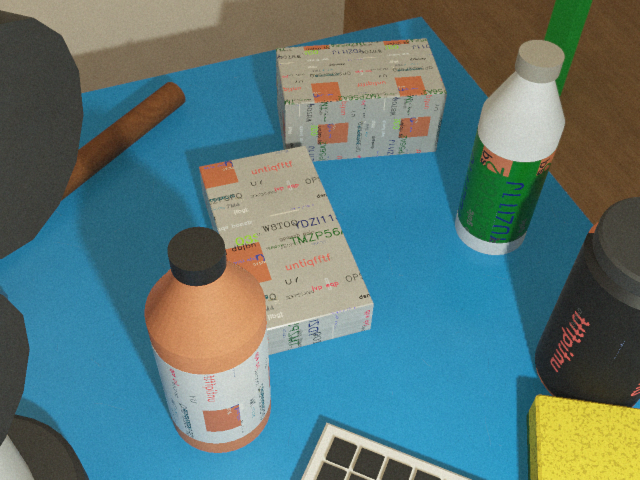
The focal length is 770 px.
The vector from the bottle located at (210, 344) to the box located at (360, 99) has a length of 0.299 meters.
Of the box located at (360, 99) and the spot at (13, 22), the one with the larger depth is the box located at (360, 99).
From the camera, the spot at (566, 93) is more distant than the bottle located at (210, 344) by 1.698 meters.
